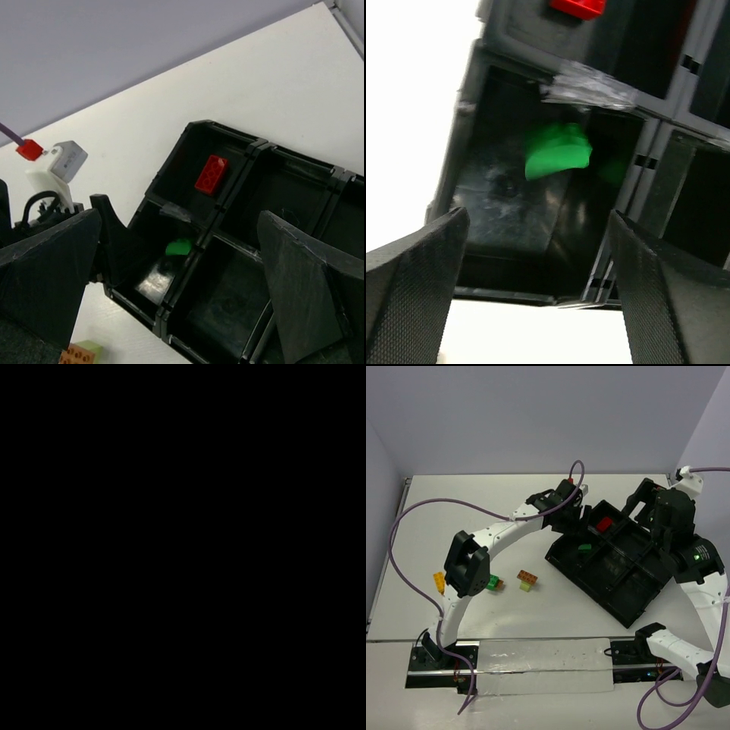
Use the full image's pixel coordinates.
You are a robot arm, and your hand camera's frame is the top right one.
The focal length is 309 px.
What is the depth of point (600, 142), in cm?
23.1
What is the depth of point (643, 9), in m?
0.224
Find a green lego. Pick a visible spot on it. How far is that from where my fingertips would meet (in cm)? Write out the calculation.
Where the fingertips would meet: at (537, 213), depth ≈ 14.9 cm
Green lego: at (558, 150), depth ≈ 21.8 cm
Ahead = object depth - fingertip depth = 21.8 - 14.9 = 6.9 cm
Right of the fingertips ≈ 1.2 cm
Down from the fingertips ≈ -3.7 cm
Distance = √(ahead² + right² + down²) = √(6.9² + 1.2² + (-3.7)²) = 7.9 cm
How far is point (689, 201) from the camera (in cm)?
29.7
